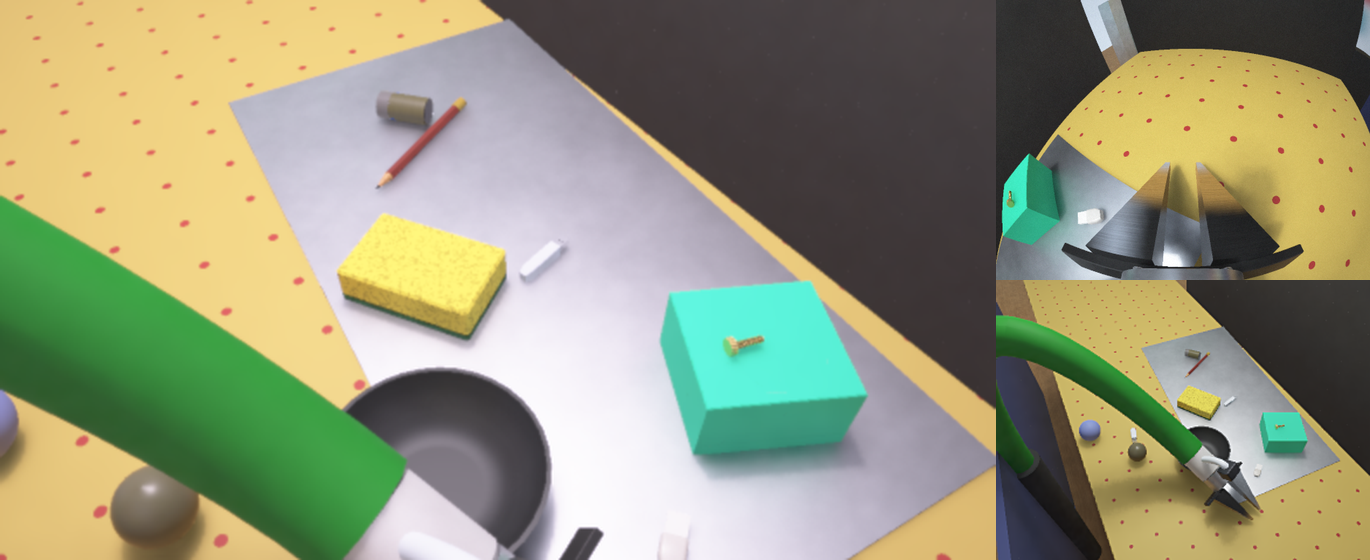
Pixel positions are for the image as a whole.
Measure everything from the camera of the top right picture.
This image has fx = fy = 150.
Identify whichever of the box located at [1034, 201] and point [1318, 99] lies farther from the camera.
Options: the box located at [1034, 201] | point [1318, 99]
point [1318, 99]
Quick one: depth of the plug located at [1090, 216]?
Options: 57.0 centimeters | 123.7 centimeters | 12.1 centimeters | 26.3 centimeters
12.1 centimeters
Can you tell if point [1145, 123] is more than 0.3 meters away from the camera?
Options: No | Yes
No
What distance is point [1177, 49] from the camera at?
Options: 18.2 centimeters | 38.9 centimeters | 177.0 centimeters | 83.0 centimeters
38.9 centimeters
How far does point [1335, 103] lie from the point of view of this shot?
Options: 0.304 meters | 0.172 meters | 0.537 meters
0.172 meters
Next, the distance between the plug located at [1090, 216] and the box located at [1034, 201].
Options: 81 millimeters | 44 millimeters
81 millimeters
